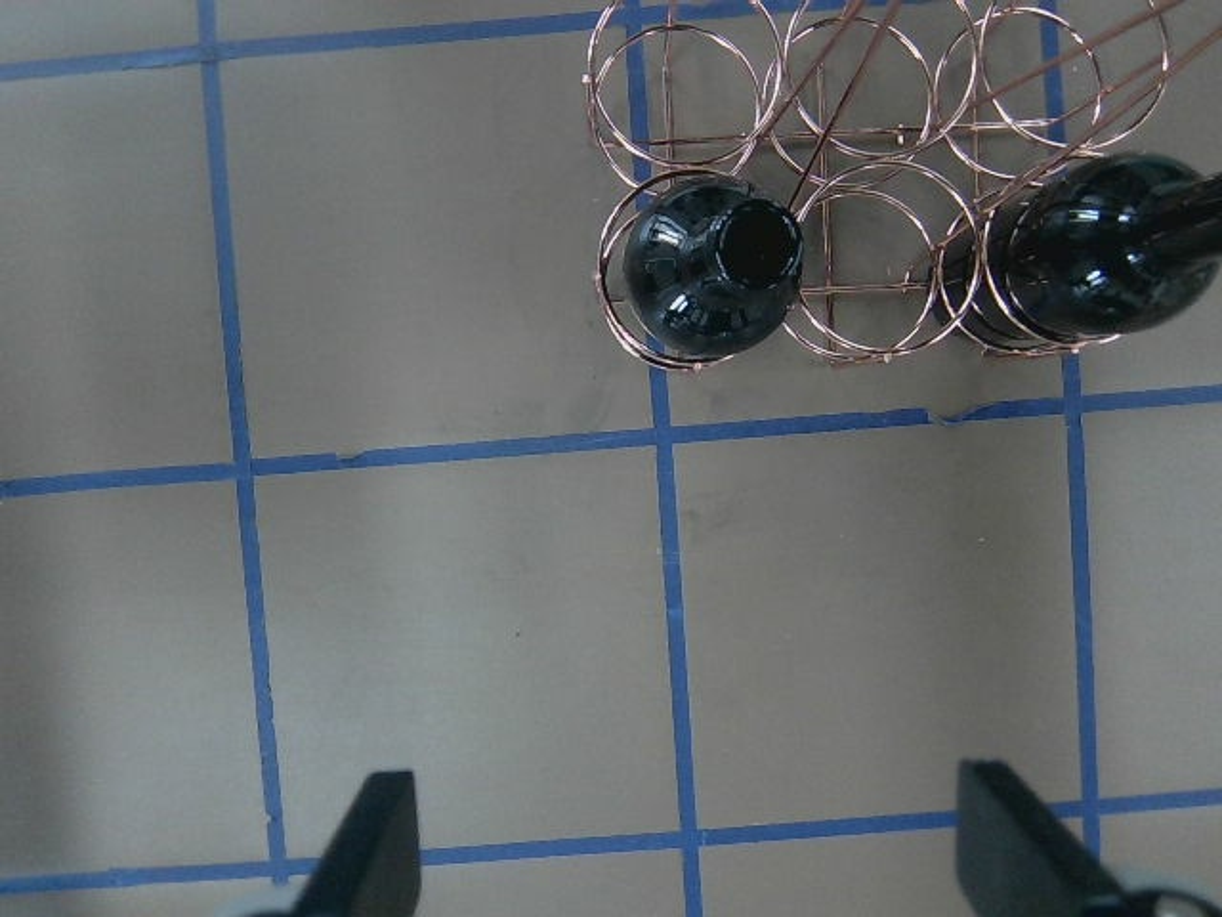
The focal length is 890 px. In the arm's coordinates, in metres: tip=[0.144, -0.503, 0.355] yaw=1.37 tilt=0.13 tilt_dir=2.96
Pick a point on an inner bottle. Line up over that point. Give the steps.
Inner bottle: at (709, 256)
Where the gripper would land: (640, 566)
Offset right in the image ≈ 0.018 m
Offset up in the image ≈ 0.120 m
Image right, in the arm's axes = (cos(yaw), sin(yaw)) = (cos(1.37), sin(1.37)) = (0.199, 0.980)
Image up, in the arm's axes = (-sin(yaw), cos(yaw)) = (-0.980, 0.199)
Move = offset right × image right + offset up × image up = 0.018 × (0.199, 0.980) + 0.120 × (-0.980, 0.199) = (-0.114, 0.042) m
Goal = tip + move = (0.144, -0.503) + (-0.114, 0.042) = (0.030, -0.461) m
Distance to move = √((-0.114)² + 0.042²) = 0.121 m
Lined up to begin with (within 0.02 m)? 0.121 ≥ 0.02, so no
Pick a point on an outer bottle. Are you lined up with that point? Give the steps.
Outer bottle: at (1098, 256)
Where the gripper would land: (640, 566)
Offset right in the image ≈ 0.177 m
Offset up in the image ≈ 0.135 m
Image right, in the arm's axes = (cos(yaw), sin(yaw)) = (cos(1.37), sin(1.37)) = (0.199, 0.980)
Image up, in the arm's axes = (-sin(yaw), cos(yaw)) = (-0.980, 0.199)
Move = offset right × image right + offset up × image up = 0.177 × (0.199, 0.980) + 0.135 × (-0.980, 0.199) = (-0.097, 0.200) m
Goal = tip + move = (0.144, -0.503) + (-0.097, 0.200) = (0.047, -0.303) m
Distance to move = √((-0.097)² + 0.200²) = 0.222 m
Lined up (within 0.02 m)? 0.222 ≥ 0.02, so no
